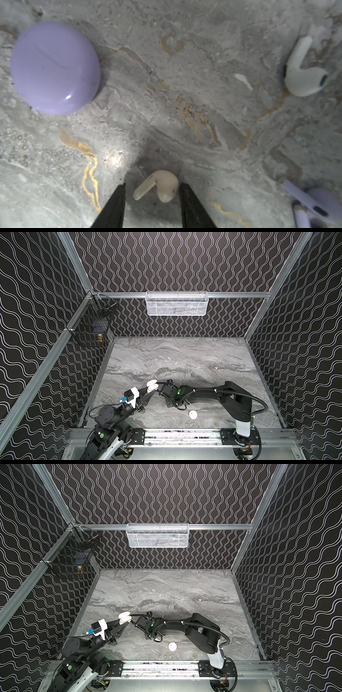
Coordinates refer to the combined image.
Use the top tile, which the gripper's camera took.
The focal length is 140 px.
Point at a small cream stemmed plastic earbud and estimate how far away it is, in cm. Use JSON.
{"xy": [160, 185], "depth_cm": 9.2}
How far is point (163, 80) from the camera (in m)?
0.09
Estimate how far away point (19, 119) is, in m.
0.10
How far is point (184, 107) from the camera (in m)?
0.09
